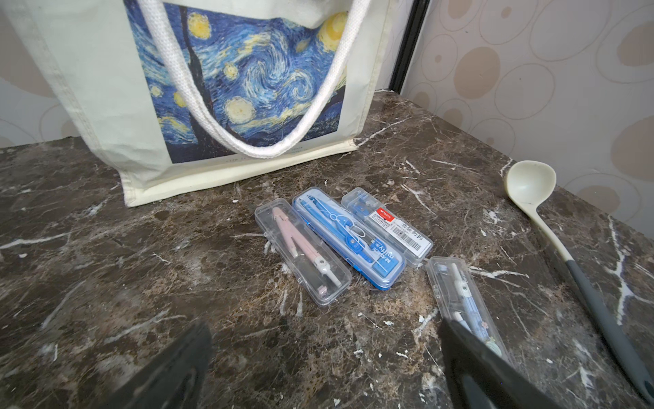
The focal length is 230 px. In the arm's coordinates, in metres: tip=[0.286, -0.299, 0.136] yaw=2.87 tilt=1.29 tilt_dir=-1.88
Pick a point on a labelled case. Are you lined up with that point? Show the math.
Labelled case: at (366, 250)
Going straight down, the gripper lands at: (302, 396)
Offset right in the picture ≈ 0.063 m
Offset up in the picture ≈ 0.123 m
Picture right, in the arm's axes = (cos(yaw), sin(yaw)) = (cos(2.87), sin(2.87)) = (-0.963, 0.268)
Picture up, in the arm's axes = (-sin(yaw), cos(yaw)) = (-0.268, -0.963)
Move = offset right × picture right + offset up × picture up = 0.063 × (-0.963, 0.268) + 0.123 × (-0.268, -0.963) = (-0.094, -0.102) m
New position = tip + move = (0.286, -0.299) + (-0.094, -0.102) = (0.192, -0.401) m
Distance to move = √((-0.094)² + (-0.102)²) = 0.139 m
Lined up (within 0.02 m)? 0.139 ≥ 0.02, so no
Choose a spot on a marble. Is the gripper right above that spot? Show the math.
Marble: at (112, 274)
Going straight down, the gripper lands at: (302, 396)
Offset right in the picture ≈ -0.195 m
Offset up in the picture ≈ 0.086 m
Picture right, in the arm's axes = (cos(yaw), sin(yaw)) = (cos(2.87), sin(2.87)) = (-0.963, 0.268)
Picture up, in the arm's axes = (-sin(yaw), cos(yaw)) = (-0.268, -0.963)
Move = offset right × picture right + offset up × picture up = -0.195 × (-0.963, 0.268) + 0.086 × (-0.268, -0.963) = (0.165, -0.135) m
New position = tip + move = (0.286, -0.299) + (0.165, -0.135) = (0.451, -0.434) m
Distance to move = √(0.165² + (-0.135)²) = 0.213 m
Lined up (within 0.02 m)? 0.213 ≥ 0.02, so no
